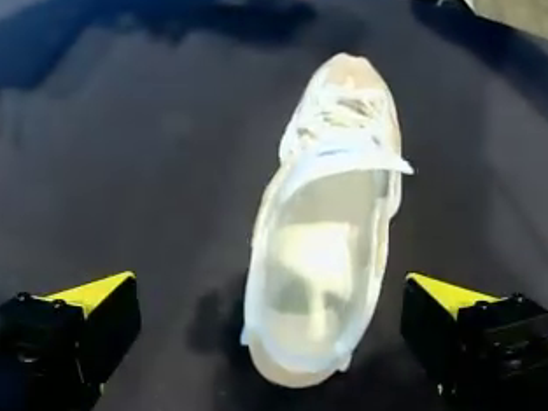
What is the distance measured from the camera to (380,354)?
0.982 ft

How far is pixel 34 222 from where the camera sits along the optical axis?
1.173ft

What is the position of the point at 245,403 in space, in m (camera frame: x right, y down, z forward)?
(-0.024, 0.178, 0.296)

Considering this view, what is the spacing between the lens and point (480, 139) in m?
0.345

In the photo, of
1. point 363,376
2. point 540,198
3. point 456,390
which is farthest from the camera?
point 540,198

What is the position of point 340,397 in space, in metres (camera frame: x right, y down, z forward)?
(0.057, 0.171, 0.291)

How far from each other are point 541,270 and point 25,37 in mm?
753

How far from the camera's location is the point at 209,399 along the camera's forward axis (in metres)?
0.299

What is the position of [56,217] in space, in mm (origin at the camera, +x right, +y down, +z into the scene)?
(-236, 22, 357)

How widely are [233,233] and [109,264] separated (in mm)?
130

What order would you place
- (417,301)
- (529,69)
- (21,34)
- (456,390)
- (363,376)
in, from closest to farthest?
1. (456,390)
2. (417,301)
3. (363,376)
4. (529,69)
5. (21,34)

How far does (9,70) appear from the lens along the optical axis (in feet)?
1.401

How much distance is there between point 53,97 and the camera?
0.404 m

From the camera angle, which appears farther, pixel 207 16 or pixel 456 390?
pixel 207 16

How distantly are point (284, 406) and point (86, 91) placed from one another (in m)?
0.408

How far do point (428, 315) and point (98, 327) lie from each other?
0.086m

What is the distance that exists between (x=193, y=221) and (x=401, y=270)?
19.7 centimetres

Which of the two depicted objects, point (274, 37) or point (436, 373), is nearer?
point (436, 373)

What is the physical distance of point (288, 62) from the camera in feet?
1.268

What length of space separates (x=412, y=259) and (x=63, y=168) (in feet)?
1.238

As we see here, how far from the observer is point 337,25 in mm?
397

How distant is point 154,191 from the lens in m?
0.357

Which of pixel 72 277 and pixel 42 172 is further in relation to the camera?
pixel 42 172
